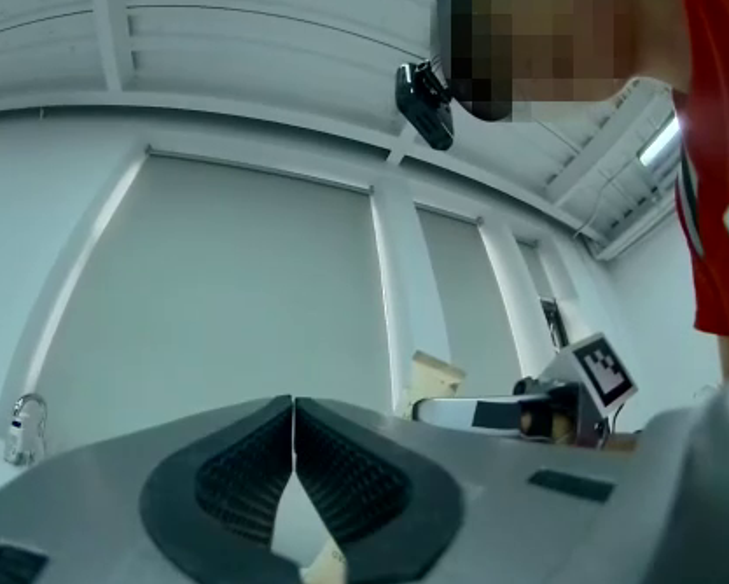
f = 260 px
What is the distance between the camera and the spot at pixel (504, 385)? Reply in plain English. Answer: The distance from the camera to the spot at pixel (504, 385) is 5.4 ft.
Let me know the depth of the spot at pixel (238, 273). Reply in plain English. Answer: The distance between the lens and the spot at pixel (238, 273) is 3.8 ft.
how far away is the spot at pixel (518, 369) from the camera in this shot
Reply in plain English. Answer: The camera sees the spot at pixel (518, 369) at a depth of 5.8 ft.
Can you tell how much farther the camera is from the spot at pixel (460, 282) than from the spot at pixel (250, 347)? Reply in plain English. Answer: From the camera, the spot at pixel (460, 282) is more distant than the spot at pixel (250, 347) by 2.8 ft.
In this picture, how far from the camera is the spot at pixel (462, 247)? Reply in plain English. Answer: The distance between the camera and the spot at pixel (462, 247) comes out to 6.9 ft.
Work out how far the spot at pixel (296, 345) is from the camera's viewpoint. Reply in plain English. Answer: From where the picture was taken, the spot at pixel (296, 345) is about 3.7 ft away.
